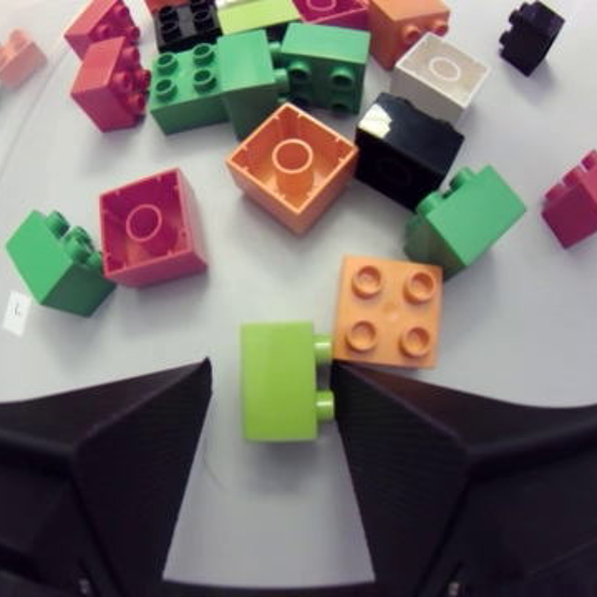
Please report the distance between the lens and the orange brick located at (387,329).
Roughly 10.4 cm
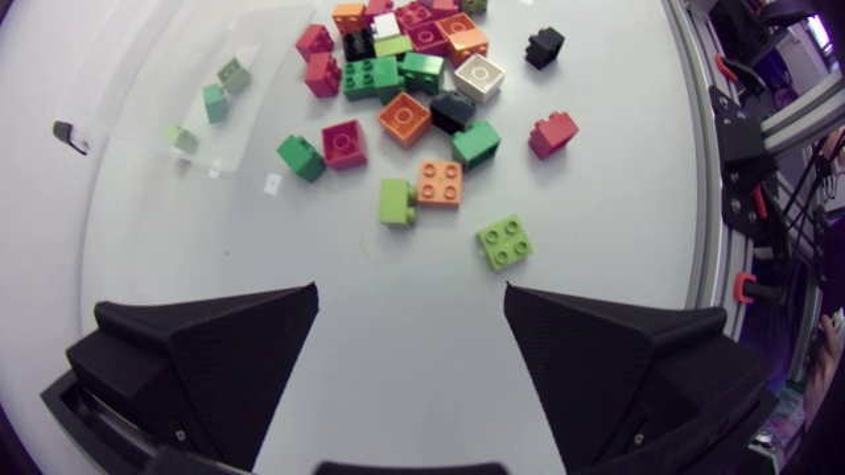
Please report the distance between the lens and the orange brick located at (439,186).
Roughly 21.8 cm
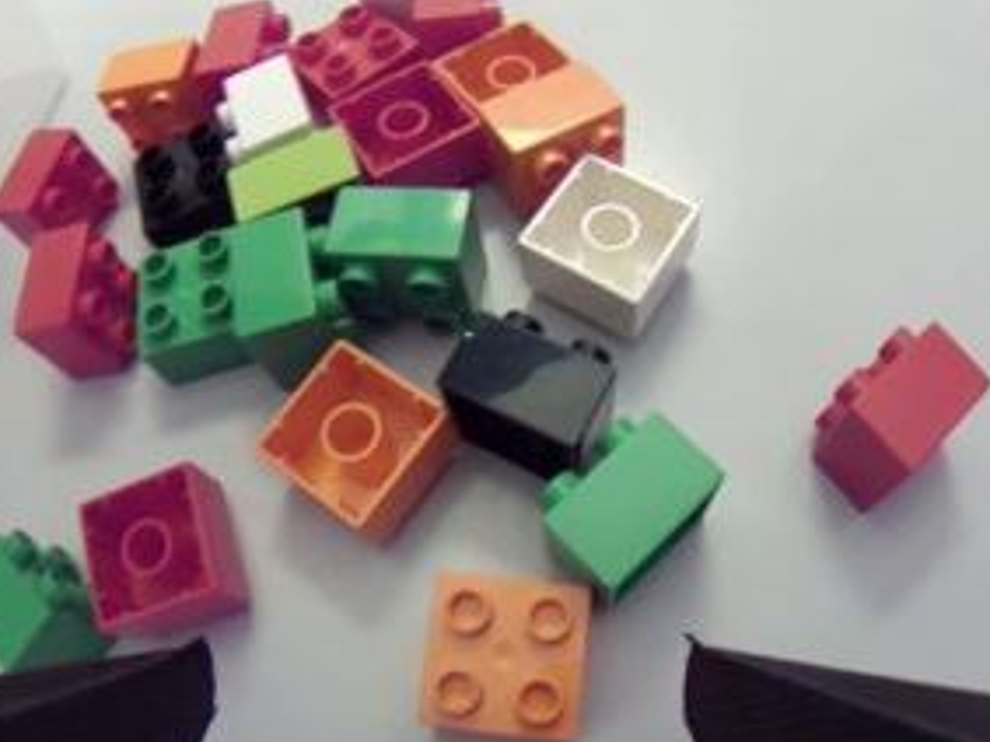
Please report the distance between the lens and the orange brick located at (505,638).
Roughly 15.3 cm
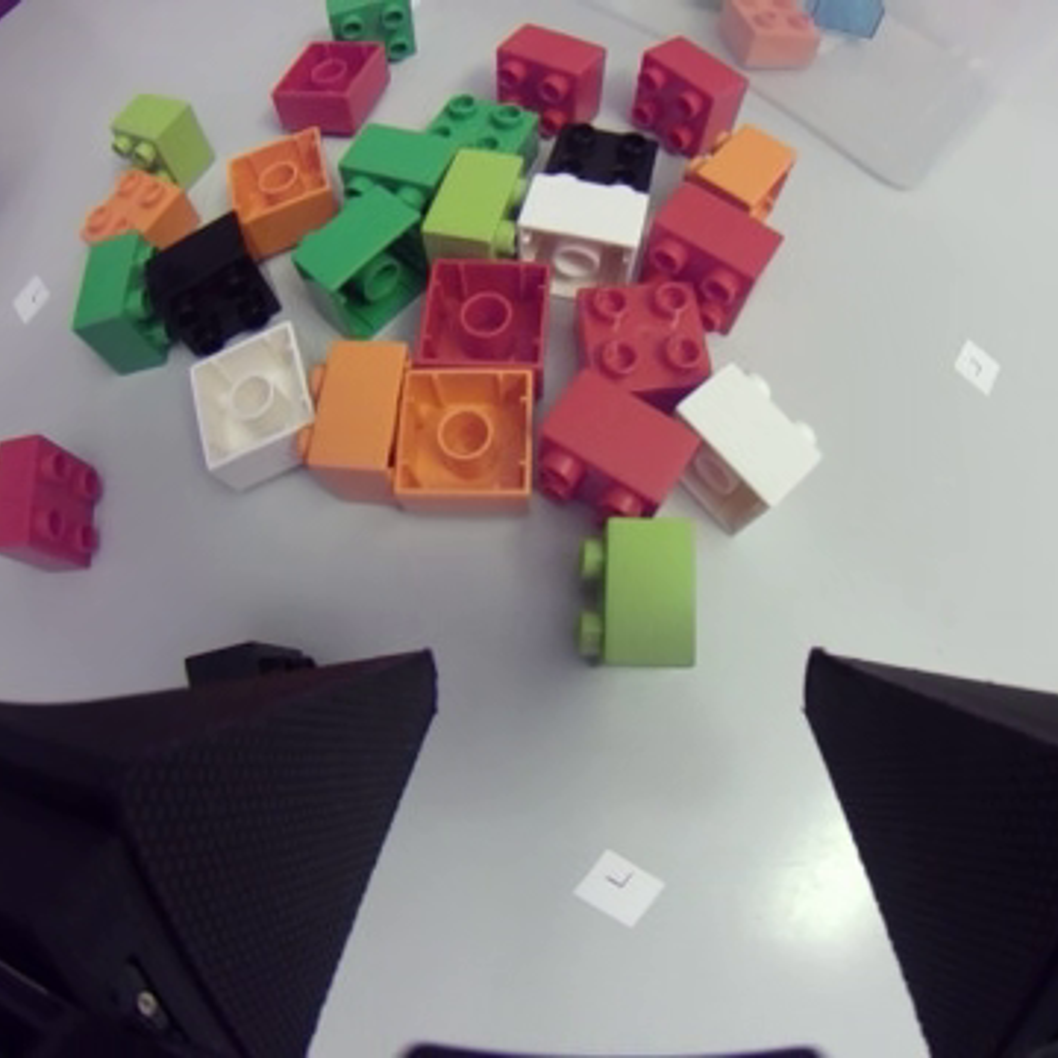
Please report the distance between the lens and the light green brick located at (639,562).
Roughly 13.9 cm
